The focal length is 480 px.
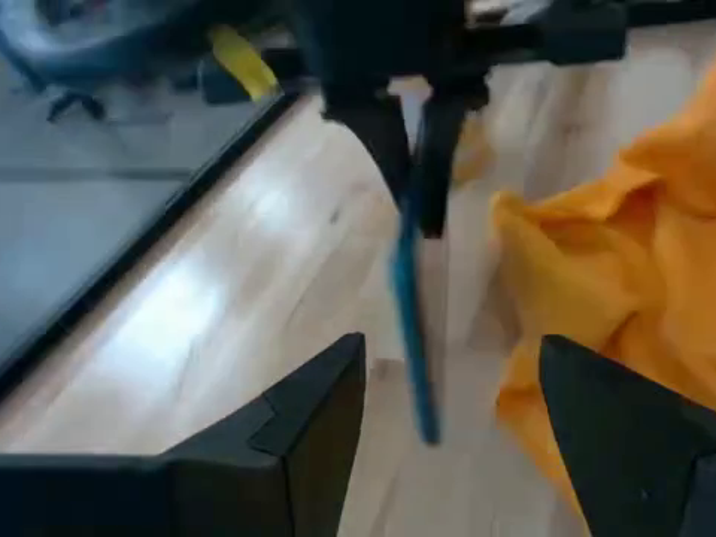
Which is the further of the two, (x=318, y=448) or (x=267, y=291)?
(x=267, y=291)

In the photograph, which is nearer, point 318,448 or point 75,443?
point 318,448

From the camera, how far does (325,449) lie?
0.074 meters

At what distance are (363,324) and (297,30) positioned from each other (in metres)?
0.258

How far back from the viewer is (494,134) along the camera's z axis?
51.5cm

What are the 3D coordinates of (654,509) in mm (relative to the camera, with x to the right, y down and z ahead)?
(41, 33, 62)

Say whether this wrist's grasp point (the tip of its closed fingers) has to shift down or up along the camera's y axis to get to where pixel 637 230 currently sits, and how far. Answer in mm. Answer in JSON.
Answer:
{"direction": "up", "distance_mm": 48}

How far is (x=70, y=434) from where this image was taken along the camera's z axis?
0.401 m

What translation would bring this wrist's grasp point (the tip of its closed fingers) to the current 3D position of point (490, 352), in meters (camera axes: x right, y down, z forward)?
(0.069, 0.037, 0.214)

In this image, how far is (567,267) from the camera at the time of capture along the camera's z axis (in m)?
0.316

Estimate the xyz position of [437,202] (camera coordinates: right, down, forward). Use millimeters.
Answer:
(38, -31, 224)

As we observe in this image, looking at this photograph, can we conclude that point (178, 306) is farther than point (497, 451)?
Yes

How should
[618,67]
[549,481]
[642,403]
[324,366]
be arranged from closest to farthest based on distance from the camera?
[642,403] → [324,366] → [549,481] → [618,67]

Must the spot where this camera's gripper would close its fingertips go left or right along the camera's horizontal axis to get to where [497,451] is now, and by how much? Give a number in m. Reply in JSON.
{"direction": "right", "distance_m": 0.060}

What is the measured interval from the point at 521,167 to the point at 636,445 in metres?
0.428

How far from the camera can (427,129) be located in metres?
0.209

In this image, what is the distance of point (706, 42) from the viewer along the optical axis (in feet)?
1.695

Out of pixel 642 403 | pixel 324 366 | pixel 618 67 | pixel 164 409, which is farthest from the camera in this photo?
pixel 618 67

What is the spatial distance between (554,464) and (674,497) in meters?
0.219

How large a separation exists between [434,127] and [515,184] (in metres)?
0.261

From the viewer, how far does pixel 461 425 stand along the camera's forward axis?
0.292 m

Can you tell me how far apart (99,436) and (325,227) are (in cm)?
25.9

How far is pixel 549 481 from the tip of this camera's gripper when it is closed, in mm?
192

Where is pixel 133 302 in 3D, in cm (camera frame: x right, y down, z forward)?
(-22.2, 3.4, 50.5)

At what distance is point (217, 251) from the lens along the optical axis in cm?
52.5

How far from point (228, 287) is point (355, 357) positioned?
398 mm

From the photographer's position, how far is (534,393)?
0.283 m
